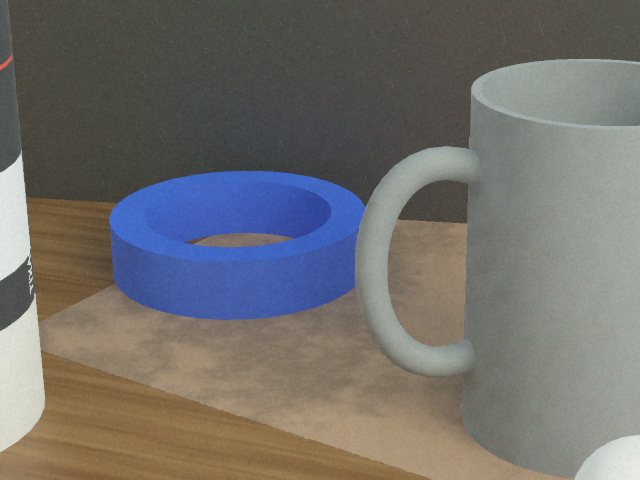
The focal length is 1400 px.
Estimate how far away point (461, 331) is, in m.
0.520
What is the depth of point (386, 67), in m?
0.604
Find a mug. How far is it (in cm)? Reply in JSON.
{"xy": [533, 262], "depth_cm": 40.4}
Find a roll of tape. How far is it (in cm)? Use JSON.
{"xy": [236, 270], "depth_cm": 52.4}
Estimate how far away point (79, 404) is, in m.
0.471
